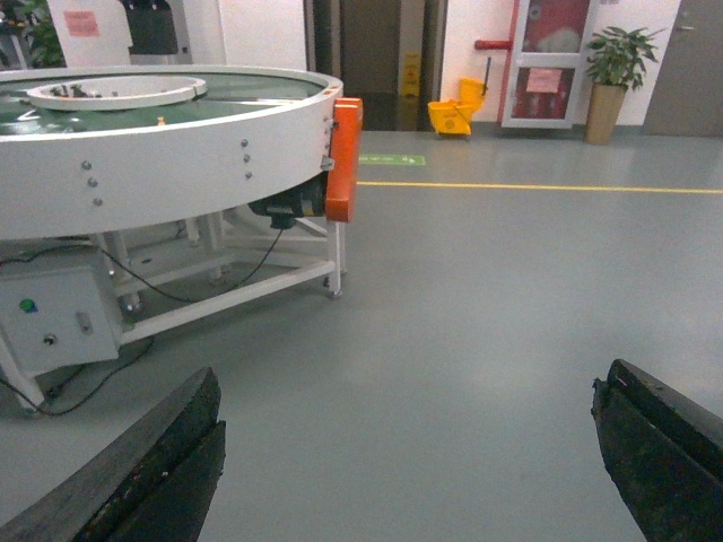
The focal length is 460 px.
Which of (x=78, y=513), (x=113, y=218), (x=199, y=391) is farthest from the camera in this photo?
(x=113, y=218)

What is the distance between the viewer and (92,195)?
107.9 centimetres

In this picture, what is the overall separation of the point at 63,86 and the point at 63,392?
46.71 inches

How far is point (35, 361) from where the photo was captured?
51.34 inches

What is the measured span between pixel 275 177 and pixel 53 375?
1.034m

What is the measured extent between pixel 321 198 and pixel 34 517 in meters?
1.570

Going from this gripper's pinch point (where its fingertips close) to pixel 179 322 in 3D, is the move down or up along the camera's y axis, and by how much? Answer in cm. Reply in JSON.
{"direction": "down", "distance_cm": 11.8}

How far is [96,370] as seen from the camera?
61.76 inches

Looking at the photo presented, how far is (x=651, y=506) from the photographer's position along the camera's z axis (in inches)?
3.35

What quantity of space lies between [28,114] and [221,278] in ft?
2.900

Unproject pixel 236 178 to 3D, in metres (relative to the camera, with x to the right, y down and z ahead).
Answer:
(-0.369, -0.282, 1.253)

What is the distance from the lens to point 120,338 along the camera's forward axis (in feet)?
4.663

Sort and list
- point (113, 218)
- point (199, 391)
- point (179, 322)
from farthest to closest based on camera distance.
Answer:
point (179, 322) > point (113, 218) > point (199, 391)

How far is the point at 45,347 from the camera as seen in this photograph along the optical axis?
4.239ft

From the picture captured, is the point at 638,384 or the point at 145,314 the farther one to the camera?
the point at 145,314

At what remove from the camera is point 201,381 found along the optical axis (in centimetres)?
8.8

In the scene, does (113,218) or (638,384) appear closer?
(638,384)

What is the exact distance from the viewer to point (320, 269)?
1.870 metres

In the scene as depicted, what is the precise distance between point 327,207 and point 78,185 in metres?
0.748

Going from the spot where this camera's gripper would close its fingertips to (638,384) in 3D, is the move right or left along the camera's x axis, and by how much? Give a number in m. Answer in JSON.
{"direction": "right", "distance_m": 0.053}

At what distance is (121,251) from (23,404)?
0.627 m

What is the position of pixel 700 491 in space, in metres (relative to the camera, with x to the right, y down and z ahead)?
(0.051, 0.033, 0.071)

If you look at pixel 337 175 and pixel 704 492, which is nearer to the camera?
pixel 704 492

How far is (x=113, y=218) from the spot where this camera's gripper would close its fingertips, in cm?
121.3

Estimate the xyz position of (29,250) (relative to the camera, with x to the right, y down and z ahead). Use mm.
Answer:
(-965, -90, 1289)

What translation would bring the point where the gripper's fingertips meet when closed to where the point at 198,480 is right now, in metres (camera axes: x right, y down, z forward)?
(-0.047, 0.021, 0.000)

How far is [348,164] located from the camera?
158.3cm
